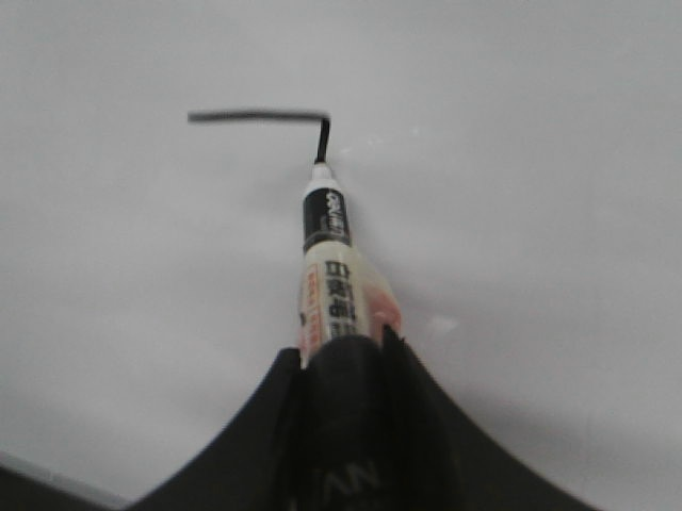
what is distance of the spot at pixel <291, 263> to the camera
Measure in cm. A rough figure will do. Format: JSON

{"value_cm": 22}

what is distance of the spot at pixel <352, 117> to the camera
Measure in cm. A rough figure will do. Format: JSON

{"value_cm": 18}

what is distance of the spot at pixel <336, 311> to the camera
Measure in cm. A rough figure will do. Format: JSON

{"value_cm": 13}

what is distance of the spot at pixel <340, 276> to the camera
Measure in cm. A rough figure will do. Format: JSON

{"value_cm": 14}

